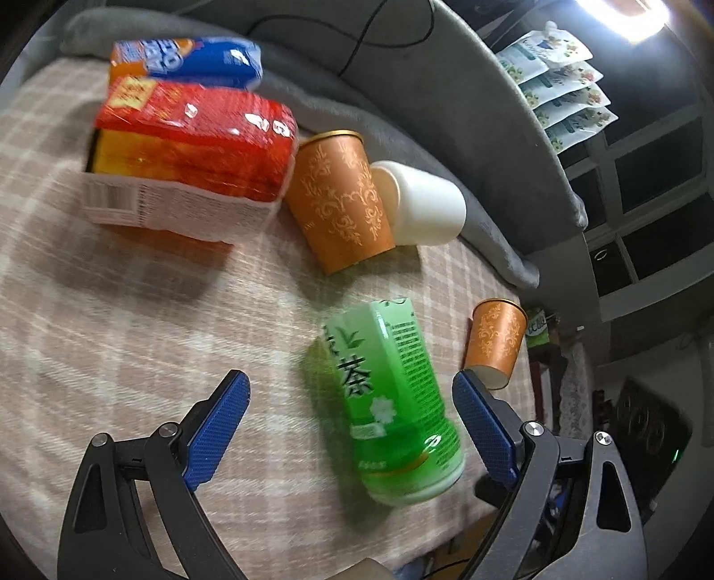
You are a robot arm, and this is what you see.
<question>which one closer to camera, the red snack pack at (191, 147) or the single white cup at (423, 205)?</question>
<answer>The red snack pack</answer>
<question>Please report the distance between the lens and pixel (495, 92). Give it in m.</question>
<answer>0.213 m</answer>
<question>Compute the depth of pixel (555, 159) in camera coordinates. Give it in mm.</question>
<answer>276 mm</answer>
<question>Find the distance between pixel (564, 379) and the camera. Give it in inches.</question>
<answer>34.4 in</answer>
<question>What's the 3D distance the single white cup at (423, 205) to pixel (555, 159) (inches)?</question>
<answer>10.9 in</answer>
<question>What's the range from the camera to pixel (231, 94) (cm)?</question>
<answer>9.0 cm</answer>
